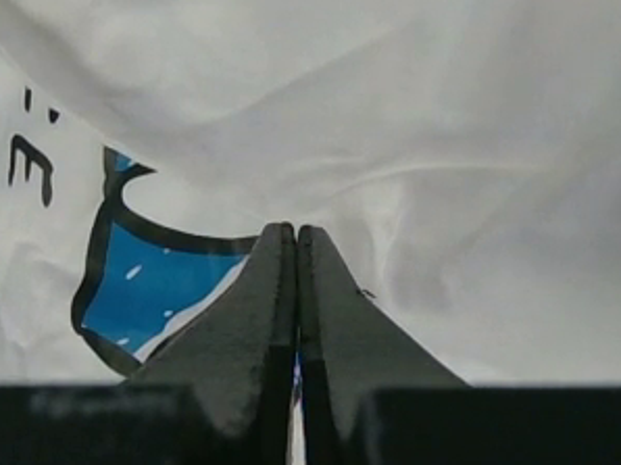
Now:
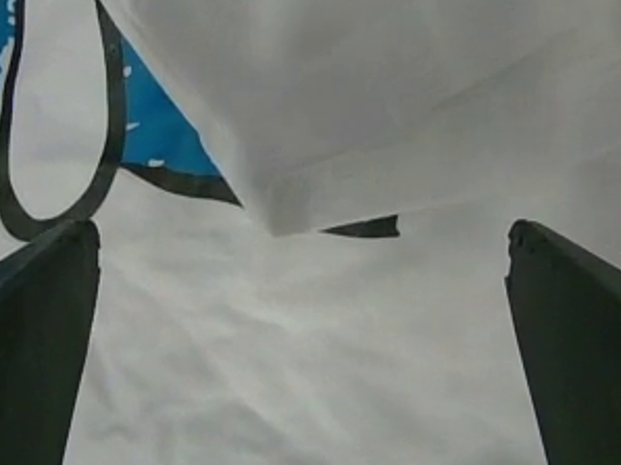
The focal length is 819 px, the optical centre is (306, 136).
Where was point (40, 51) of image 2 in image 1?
hidden
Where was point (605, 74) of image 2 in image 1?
out of view
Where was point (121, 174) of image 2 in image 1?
hidden
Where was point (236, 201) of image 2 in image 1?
hidden
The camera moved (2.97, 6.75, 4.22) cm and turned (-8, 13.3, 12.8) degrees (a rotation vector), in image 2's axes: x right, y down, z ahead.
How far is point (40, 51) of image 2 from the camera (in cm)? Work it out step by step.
Same point in image 1: hidden, so can't triangulate
Depth ≈ 20.6 cm
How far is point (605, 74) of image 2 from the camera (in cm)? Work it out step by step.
Same point in image 1: out of view, so can't triangulate
Depth ≈ 17.4 cm
